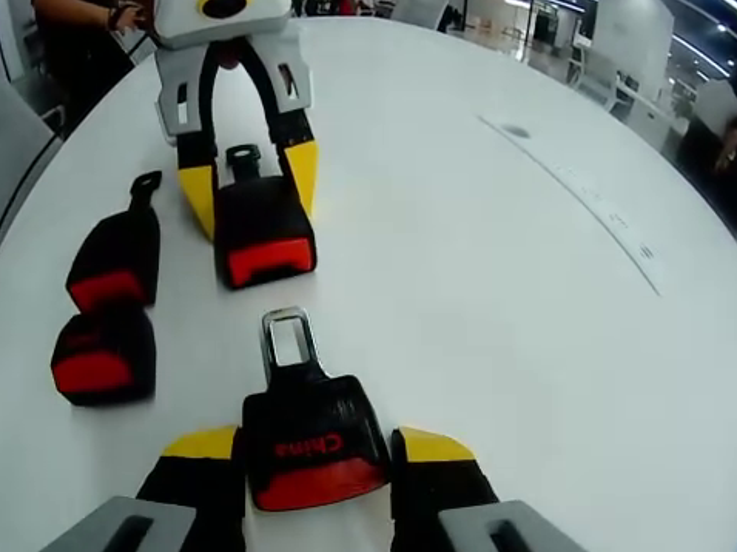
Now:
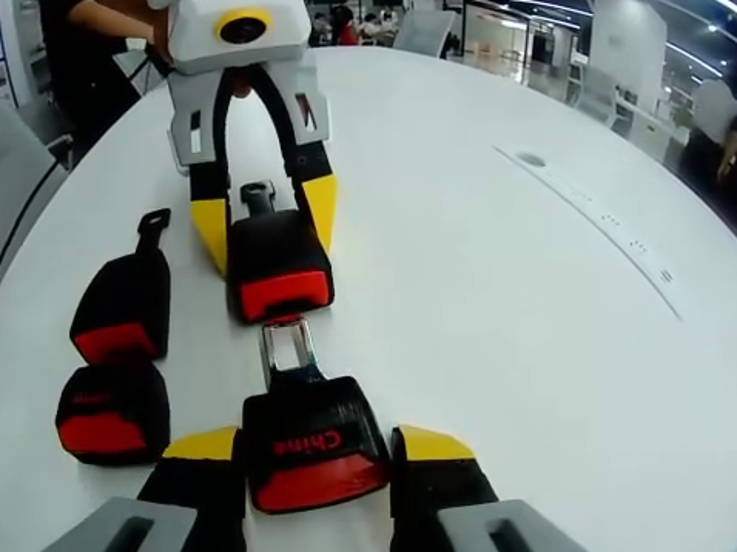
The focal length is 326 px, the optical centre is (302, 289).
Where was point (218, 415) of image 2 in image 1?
[200, 357]
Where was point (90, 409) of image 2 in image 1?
[84, 351]
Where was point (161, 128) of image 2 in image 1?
[150, 100]
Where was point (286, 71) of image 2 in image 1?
[268, 43]
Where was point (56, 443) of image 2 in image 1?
[51, 387]
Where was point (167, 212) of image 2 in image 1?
[158, 174]
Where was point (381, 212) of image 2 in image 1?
[362, 174]
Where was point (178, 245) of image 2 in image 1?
[167, 208]
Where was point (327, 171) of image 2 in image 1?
[309, 138]
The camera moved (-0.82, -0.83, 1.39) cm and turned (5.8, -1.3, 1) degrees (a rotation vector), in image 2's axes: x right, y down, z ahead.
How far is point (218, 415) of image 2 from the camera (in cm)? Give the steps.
Same point in image 1: (200, 357)
Lens distortion: too large to triangulate
Estimated depth ≈ 14.5 cm
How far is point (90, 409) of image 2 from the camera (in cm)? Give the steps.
Same point in image 1: (84, 351)
Lens distortion: too large to triangulate
Estimated depth ≈ 11.4 cm
